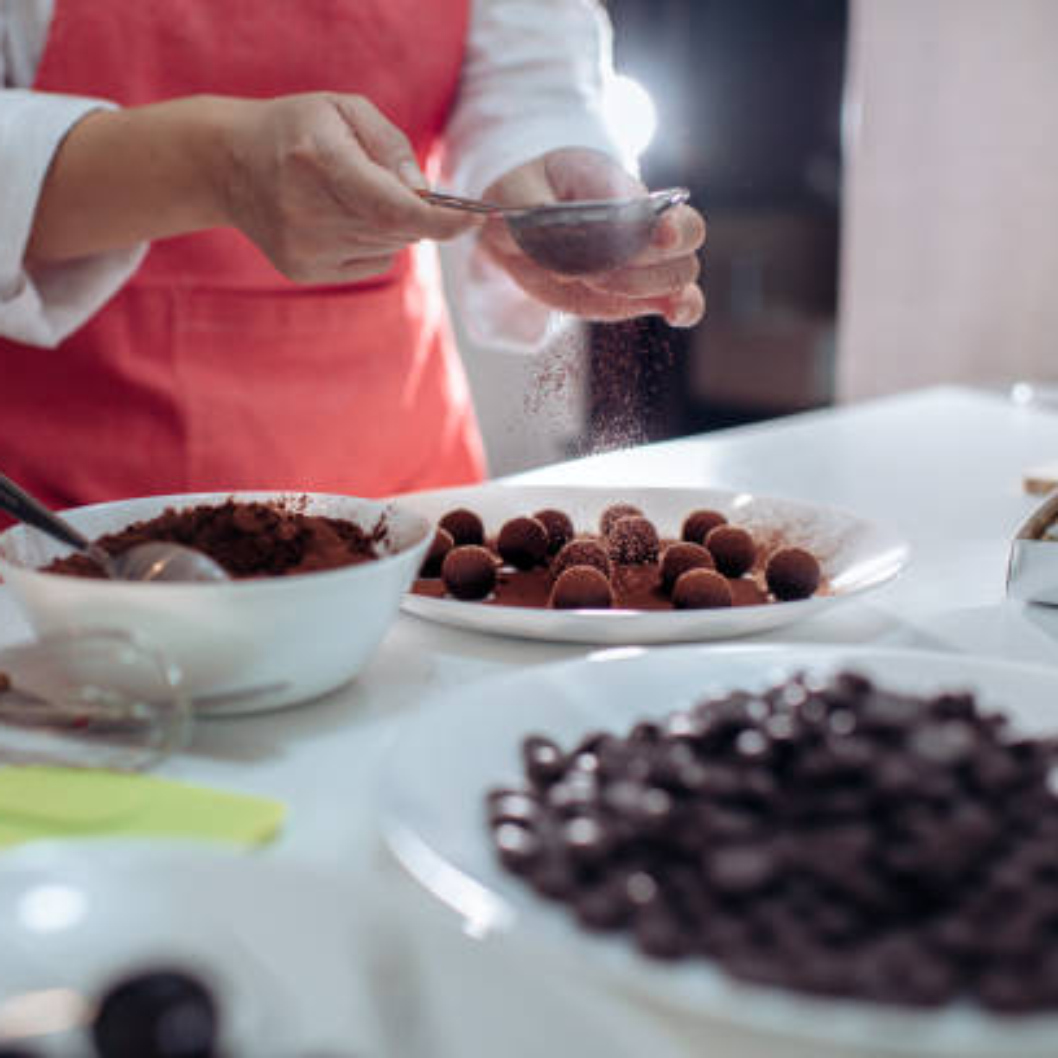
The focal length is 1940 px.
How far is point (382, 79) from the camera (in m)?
1.218
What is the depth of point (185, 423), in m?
1.150
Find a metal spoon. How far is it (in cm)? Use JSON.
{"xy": [50, 522], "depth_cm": 82.0}
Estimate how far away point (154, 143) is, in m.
0.980
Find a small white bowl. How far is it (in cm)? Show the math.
Position in the image: (232, 613)
Edge pixels: (3, 582), (398, 608)
Size in pixels = √((398 − 3)² + (608 − 582)²) = 396 px
True size ≈ 15.5 cm
Distance from the camera = focal length × true size ÷ size in pixels = 1940 × 15.5 ÷ 396 = 75.9 cm
